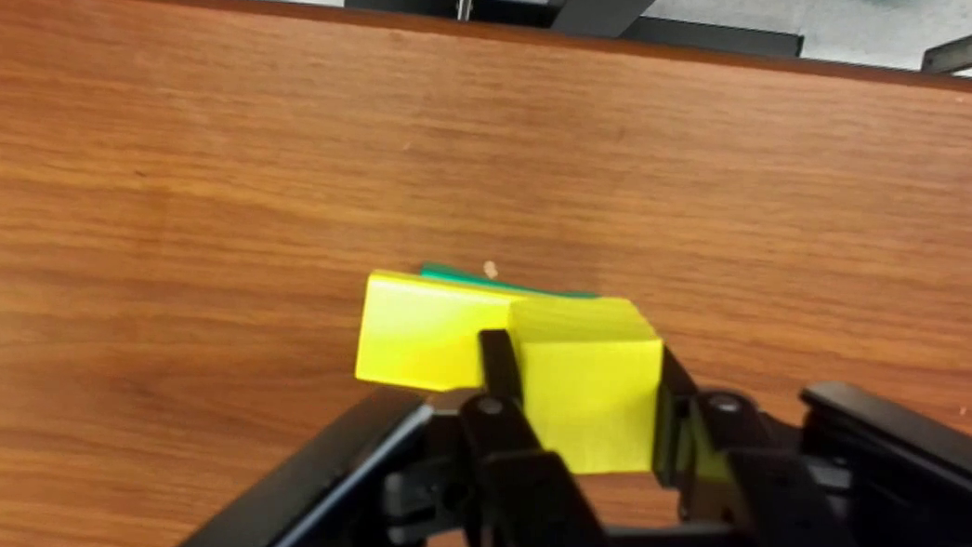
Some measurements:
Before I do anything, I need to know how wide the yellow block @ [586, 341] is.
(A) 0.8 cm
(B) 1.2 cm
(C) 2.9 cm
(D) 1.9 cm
(C)
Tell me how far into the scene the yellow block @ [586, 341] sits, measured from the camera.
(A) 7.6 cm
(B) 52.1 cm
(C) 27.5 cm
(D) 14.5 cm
(D)
